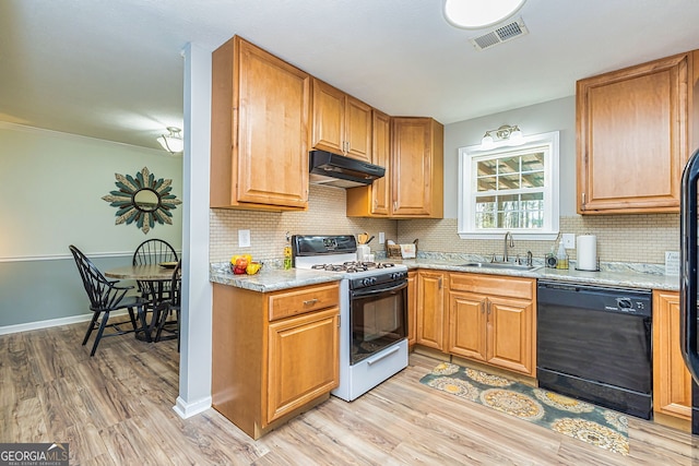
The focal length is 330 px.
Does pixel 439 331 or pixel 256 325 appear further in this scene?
pixel 439 331

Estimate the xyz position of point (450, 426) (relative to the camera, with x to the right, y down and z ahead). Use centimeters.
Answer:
(59, 114, 194)

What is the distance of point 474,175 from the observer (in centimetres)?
339

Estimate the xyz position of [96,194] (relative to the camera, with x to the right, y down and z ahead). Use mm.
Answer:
(-3221, -487, 4191)

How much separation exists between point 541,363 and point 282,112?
252 centimetres

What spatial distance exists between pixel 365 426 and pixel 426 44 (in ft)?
7.66

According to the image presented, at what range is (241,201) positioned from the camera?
199cm

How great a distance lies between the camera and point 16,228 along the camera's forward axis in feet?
12.1

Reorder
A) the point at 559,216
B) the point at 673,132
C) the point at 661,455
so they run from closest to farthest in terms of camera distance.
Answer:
the point at 661,455 < the point at 673,132 < the point at 559,216

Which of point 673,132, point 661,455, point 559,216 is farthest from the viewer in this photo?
point 559,216

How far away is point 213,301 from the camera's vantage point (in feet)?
7.03

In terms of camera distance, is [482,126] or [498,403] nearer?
[498,403]

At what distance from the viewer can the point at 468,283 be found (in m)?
2.67

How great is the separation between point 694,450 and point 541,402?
1194 mm

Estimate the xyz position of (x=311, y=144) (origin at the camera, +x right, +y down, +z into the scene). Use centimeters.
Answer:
(-28, -66, 245)

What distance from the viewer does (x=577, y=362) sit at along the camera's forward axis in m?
2.19

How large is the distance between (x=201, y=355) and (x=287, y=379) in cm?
63

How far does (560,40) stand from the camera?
1974 millimetres

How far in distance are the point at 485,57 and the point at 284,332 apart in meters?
2.17

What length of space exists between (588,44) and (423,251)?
2230 millimetres

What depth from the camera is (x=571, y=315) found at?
7.20 ft

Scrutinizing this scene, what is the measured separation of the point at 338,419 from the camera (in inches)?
78.9

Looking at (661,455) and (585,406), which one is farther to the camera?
(585,406)
